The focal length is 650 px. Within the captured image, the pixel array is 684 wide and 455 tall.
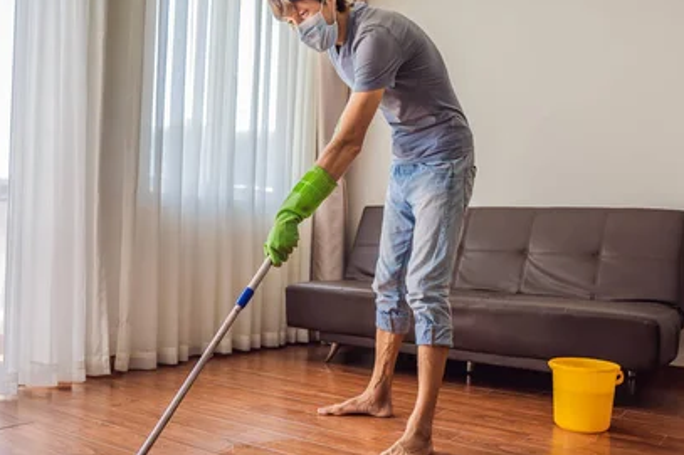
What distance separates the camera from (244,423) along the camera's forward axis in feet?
6.28

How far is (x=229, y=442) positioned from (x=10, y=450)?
0.53 meters

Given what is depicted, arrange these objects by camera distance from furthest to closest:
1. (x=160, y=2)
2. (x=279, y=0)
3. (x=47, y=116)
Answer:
(x=160, y=2) → (x=47, y=116) → (x=279, y=0)

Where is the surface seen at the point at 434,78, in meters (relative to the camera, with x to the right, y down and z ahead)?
(0.24, -0.39, 1.70)

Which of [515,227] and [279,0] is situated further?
[515,227]

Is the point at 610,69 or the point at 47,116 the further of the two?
the point at 610,69

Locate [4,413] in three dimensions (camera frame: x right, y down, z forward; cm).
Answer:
(-99, 55, 193)

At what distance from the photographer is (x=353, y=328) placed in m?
2.83

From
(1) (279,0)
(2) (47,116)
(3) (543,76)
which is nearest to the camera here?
(1) (279,0)

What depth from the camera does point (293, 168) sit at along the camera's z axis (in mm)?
3452

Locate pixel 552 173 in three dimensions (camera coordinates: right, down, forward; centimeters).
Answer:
(105, -27, 324)

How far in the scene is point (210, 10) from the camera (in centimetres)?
294

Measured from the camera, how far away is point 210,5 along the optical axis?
2.94 m

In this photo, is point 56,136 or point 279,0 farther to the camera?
point 56,136

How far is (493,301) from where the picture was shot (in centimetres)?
253

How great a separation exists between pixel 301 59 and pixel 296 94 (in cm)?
19

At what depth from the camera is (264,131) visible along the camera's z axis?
3.26m

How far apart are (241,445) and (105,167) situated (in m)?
1.38

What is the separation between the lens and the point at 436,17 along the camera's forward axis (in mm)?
3651

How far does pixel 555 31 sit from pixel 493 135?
585mm

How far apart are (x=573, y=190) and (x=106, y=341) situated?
2.23 metres

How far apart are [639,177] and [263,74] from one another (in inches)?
73.4

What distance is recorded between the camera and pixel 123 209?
2585mm
